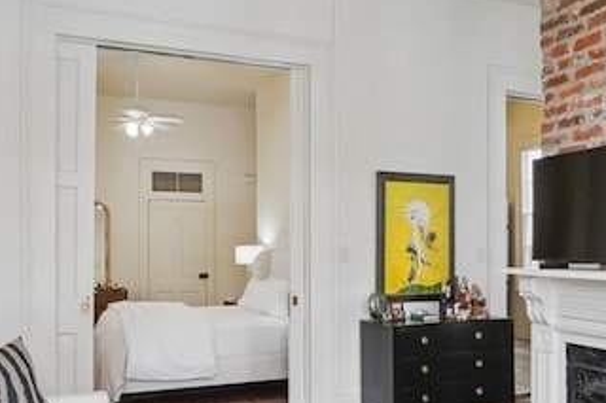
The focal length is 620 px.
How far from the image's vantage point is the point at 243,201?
909 centimetres

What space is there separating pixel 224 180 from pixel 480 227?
15.6ft

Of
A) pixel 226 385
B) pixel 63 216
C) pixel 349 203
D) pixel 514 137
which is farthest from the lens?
pixel 514 137

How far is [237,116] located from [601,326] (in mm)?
7025

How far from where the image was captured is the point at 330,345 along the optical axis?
14.8 feet

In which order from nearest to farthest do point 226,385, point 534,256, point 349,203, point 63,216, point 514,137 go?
point 534,256 < point 63,216 < point 349,203 < point 226,385 < point 514,137

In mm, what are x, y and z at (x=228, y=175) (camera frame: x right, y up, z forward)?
(-1070, 368, 9047)

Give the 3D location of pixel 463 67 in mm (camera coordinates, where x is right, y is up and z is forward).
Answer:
(1298, 1079, 5084)

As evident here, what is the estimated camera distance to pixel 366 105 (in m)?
4.73

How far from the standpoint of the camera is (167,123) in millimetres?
7265

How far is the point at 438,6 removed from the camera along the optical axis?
5039 mm

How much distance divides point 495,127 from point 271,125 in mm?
2906

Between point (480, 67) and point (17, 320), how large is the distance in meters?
3.90

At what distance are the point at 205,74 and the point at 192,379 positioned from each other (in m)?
3.73

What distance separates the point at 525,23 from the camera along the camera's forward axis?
17.6ft

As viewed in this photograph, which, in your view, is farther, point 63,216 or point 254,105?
point 254,105

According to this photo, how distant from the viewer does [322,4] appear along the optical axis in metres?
4.65

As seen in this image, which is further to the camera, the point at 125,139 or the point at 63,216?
the point at 125,139

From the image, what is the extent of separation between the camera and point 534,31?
5371 millimetres

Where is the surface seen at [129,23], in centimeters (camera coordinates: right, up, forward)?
(-110, 113, 410)

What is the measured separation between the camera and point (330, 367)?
4.50 metres

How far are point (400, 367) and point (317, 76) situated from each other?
216 cm
